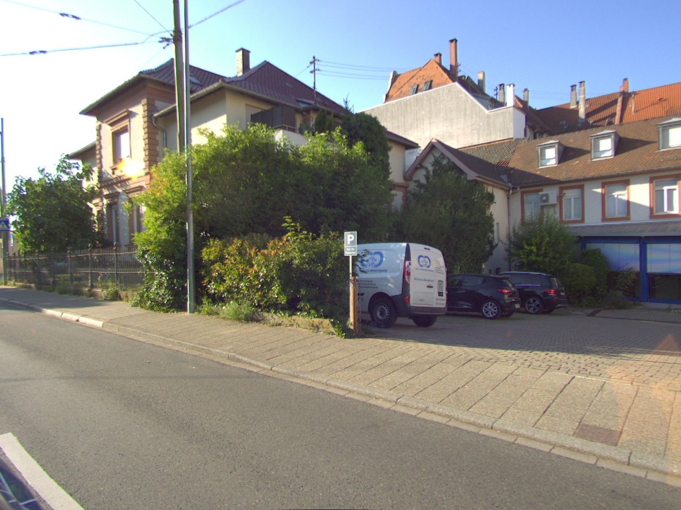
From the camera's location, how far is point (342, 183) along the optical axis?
1213 cm

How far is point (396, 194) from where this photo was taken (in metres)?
13.5

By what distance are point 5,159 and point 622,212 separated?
35.3 m

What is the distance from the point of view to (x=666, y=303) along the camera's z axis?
1917 centimetres

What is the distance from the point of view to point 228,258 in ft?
29.7

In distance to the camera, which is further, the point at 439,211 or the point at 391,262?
the point at 439,211

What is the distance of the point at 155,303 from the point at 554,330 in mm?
9894

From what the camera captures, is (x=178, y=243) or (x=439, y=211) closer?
(x=178, y=243)

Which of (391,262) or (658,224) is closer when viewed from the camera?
(391,262)

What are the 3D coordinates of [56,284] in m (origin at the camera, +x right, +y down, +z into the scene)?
(-11.05, 1.14, 16.28)

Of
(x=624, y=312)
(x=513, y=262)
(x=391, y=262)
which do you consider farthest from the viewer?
(x=513, y=262)

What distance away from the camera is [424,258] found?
8.91m

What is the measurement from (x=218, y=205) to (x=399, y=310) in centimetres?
524

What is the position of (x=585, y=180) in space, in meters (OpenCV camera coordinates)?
(13.80, -4.08, 24.27)

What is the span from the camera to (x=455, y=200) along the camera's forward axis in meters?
20.9

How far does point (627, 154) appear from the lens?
942 inches

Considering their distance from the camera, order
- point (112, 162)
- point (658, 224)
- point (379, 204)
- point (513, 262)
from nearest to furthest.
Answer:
point (379, 204), point (112, 162), point (658, 224), point (513, 262)

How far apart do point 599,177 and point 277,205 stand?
20.2m

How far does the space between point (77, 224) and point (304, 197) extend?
46.6 ft

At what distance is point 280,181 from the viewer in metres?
11.3

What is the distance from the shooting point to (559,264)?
20930 millimetres

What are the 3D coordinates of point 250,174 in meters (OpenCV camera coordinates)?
(-2.38, -2.09, 11.18)

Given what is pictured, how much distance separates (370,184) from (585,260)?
14049mm
